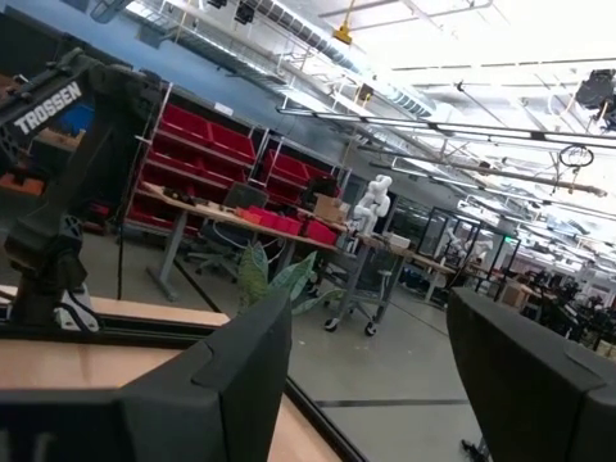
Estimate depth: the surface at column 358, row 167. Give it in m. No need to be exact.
Depth: 5.84m.
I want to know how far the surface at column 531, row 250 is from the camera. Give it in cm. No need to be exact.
It's about 512cm away.
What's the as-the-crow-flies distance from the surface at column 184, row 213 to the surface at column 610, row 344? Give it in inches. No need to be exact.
Somewhere around 123in.
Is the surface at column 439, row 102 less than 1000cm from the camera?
yes
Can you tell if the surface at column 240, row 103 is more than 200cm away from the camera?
yes
